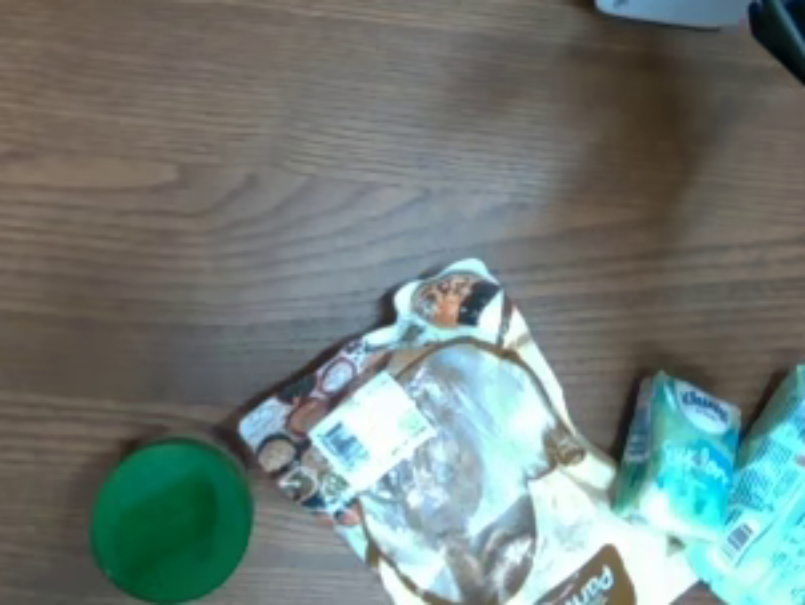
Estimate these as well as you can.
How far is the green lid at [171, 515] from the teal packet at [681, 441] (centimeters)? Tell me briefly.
Roughly 24.8 cm.
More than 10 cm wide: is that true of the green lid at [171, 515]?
No.
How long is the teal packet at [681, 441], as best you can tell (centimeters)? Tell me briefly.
Roughly 7.3 cm.
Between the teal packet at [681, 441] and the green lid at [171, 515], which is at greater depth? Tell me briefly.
The teal packet is further.
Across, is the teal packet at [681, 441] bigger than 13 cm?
No.
